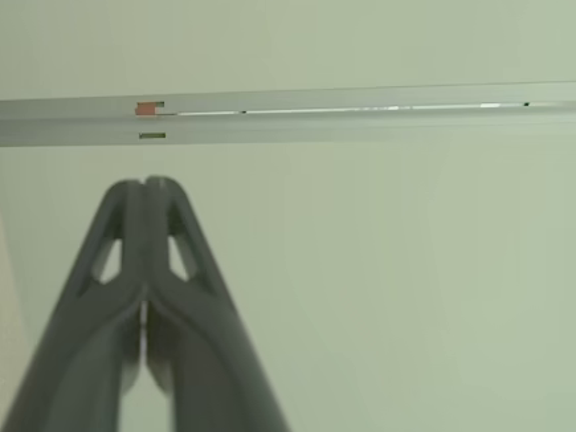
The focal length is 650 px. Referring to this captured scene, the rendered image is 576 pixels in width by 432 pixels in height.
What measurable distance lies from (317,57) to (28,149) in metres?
0.380

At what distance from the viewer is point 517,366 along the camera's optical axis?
1102 millimetres

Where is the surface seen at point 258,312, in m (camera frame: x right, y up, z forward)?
(-0.045, -0.142, 0.995)

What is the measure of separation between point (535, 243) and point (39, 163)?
67.0cm

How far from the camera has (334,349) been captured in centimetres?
105.6

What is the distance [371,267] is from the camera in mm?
967

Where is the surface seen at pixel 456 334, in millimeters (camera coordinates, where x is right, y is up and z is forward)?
(237, -171, 1052)

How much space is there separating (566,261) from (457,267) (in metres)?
0.141

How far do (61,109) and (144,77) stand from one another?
115 mm

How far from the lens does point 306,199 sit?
0.892 meters

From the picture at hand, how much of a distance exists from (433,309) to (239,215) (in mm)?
325

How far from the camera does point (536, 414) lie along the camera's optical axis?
1174 mm

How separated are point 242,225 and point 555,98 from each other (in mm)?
403

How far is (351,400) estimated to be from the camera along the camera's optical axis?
3.695 ft

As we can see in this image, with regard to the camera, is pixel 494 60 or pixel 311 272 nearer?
pixel 494 60

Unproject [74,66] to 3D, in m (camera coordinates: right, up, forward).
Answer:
(-0.249, 0.178, 0.732)

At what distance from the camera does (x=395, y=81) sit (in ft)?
2.651

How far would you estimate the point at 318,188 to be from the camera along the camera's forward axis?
2.900ft

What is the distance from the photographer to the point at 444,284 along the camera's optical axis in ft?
3.265
